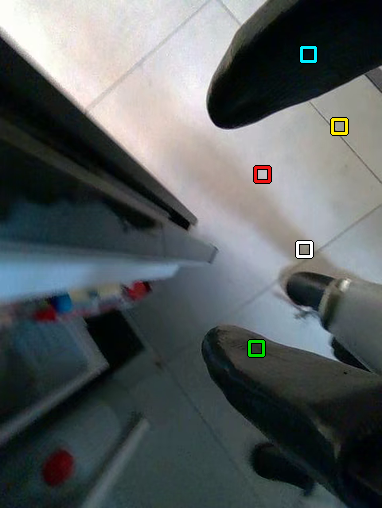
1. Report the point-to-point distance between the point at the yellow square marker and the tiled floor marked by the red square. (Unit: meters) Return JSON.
{"estimate_m": 0.181}
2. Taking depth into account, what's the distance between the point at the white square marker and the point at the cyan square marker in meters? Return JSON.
{"estimate_m": 0.619}
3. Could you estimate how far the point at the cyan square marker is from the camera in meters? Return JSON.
{"estimate_m": 0.070}
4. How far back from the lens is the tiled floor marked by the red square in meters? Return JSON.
{"estimate_m": 0.672}
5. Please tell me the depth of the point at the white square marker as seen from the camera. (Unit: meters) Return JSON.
{"estimate_m": 0.650}
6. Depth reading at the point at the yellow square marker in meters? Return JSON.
{"estimate_m": 0.656}
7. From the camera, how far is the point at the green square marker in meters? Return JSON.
{"estimate_m": 0.087}
